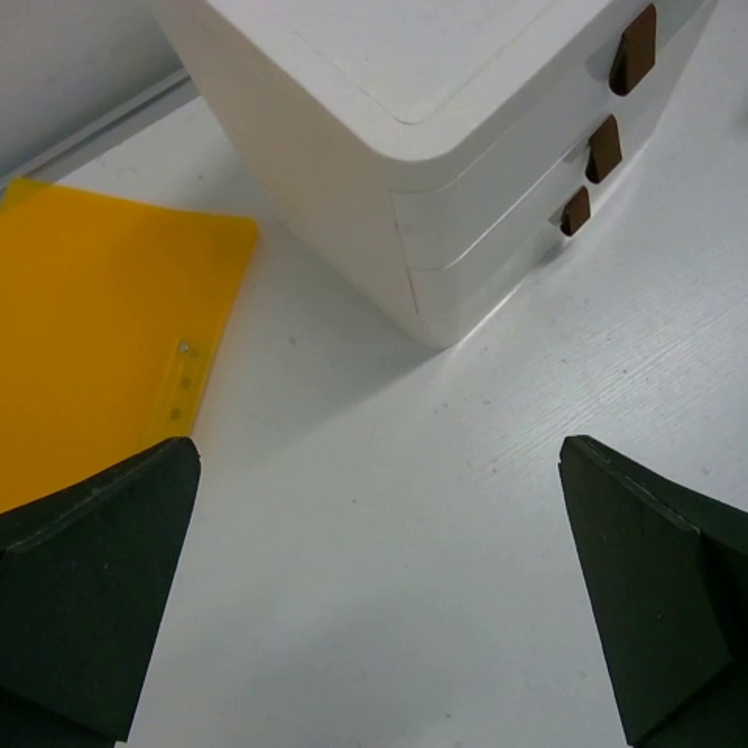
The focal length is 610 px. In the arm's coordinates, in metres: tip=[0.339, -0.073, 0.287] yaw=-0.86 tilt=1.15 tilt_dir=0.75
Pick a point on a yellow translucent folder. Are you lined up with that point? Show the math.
Yellow translucent folder: pixel (69, 359)
Spot straight below the gripper: (432, 513)
Error right in the image: about -0.281 m
Error up in the image: about 0.121 m
Image right, in the arm's axes = (cos(yaw), sin(yaw)) = (cos(-0.86), sin(-0.86)) = (0.652, -0.758)
Image up, in the arm's axes = (-sin(yaw), cos(yaw)) = (0.758, 0.652)
Move = error right * image right + error up * image up = -0.281 * (0.652, -0.758) + 0.121 * (0.758, 0.652) = (-0.091, 0.292) m
New position = tip + move = (0.339, -0.073) + (-0.091, 0.292) = (0.248, 0.219) m
Length of the move = sqrt((-0.091)^2 + 0.292^2) = 0.306 m
Lined up (within 0.02 m)? 0.306 >= 0.02, so no
